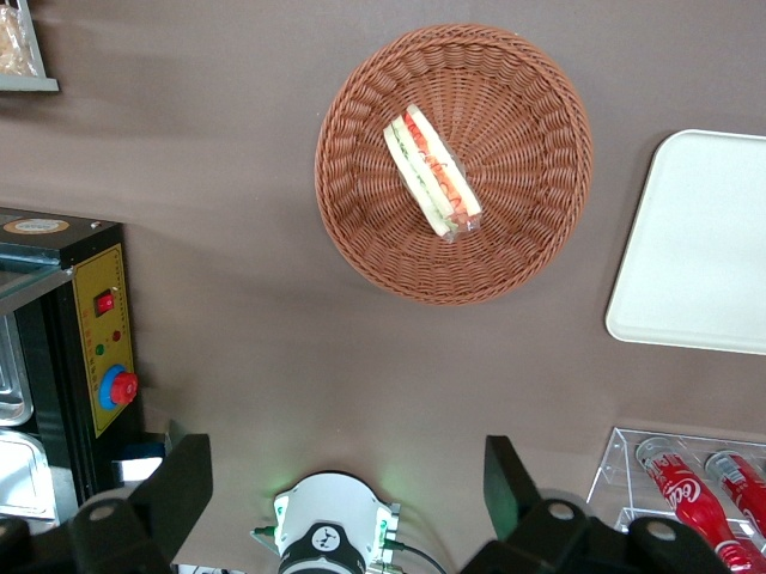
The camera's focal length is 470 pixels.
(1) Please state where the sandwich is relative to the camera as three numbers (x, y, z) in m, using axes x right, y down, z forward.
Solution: [0.045, -0.121, 0.455]
